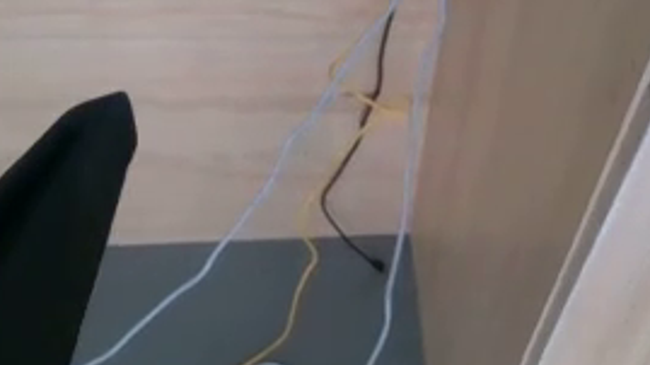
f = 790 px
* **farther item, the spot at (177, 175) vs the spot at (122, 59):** the spot at (177, 175)
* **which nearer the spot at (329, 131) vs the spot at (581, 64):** the spot at (581, 64)
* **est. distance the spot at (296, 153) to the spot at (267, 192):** 0.10 m
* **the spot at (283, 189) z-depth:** 1.26 m
